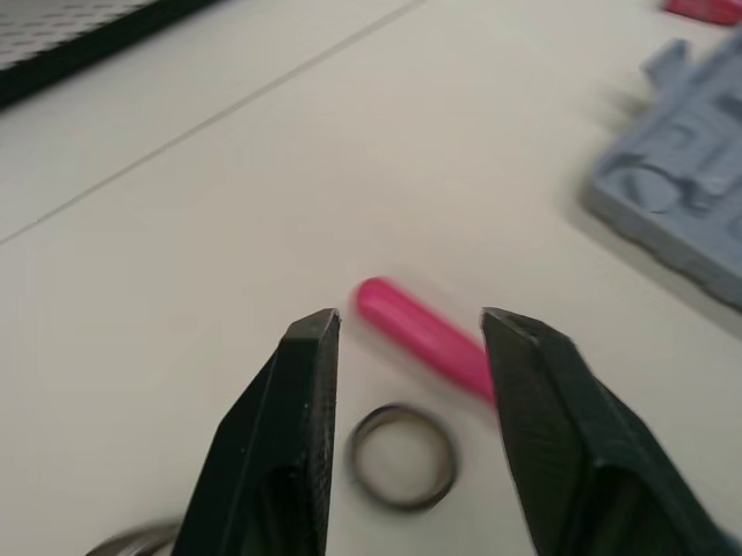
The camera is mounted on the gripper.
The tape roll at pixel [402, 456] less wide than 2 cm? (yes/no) No.
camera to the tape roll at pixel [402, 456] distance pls 181 mm.
